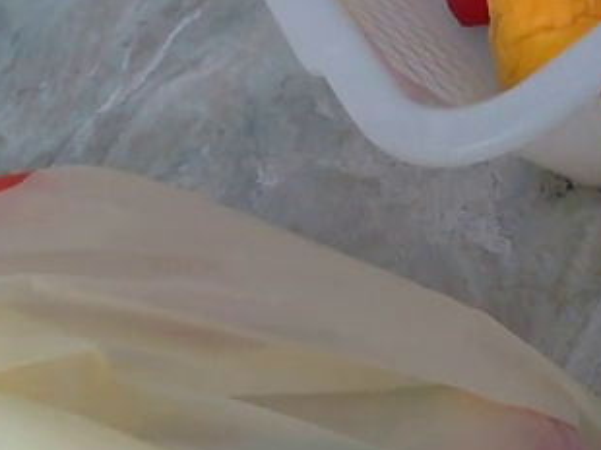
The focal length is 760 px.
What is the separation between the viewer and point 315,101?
0.366 m

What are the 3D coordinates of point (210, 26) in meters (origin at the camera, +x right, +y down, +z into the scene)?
(-0.050, -0.110, 0.444)

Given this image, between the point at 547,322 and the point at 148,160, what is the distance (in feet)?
0.829

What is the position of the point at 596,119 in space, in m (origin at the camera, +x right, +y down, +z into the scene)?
(0.077, -0.027, 0.195)

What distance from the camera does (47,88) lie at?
0.534 meters

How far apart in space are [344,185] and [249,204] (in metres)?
0.054

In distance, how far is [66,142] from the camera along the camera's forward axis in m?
0.489

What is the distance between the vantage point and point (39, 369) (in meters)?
0.113

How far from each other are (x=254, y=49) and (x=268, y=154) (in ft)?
0.232

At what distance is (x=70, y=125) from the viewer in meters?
0.494

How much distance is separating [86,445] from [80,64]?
45.7 cm

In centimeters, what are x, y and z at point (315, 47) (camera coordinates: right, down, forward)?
(0.4, -4.8, 21.3)

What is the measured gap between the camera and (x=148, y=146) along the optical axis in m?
0.433

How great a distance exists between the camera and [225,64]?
0.420 metres

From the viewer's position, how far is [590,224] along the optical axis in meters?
0.255

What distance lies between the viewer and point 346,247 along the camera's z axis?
1.042 feet
